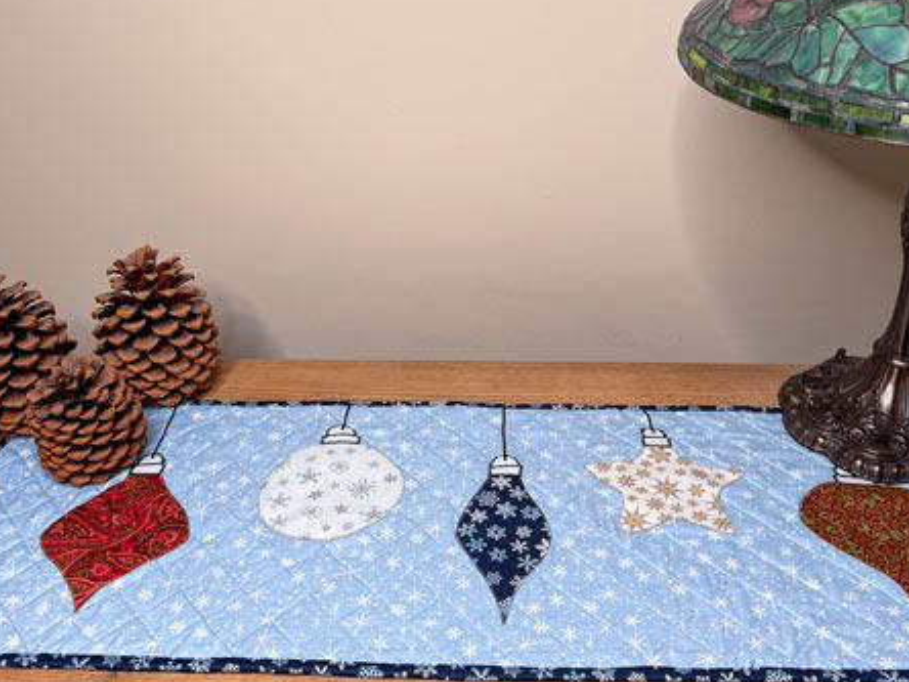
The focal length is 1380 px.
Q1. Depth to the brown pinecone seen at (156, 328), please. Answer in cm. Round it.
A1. 125 centimeters

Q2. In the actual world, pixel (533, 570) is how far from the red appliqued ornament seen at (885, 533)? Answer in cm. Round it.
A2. 29 centimeters

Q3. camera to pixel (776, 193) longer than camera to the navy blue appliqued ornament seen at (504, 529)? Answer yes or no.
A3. yes

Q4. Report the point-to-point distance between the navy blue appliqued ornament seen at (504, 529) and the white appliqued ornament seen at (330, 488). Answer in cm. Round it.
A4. 16 centimeters

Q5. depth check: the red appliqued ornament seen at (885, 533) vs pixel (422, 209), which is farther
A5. pixel (422, 209)

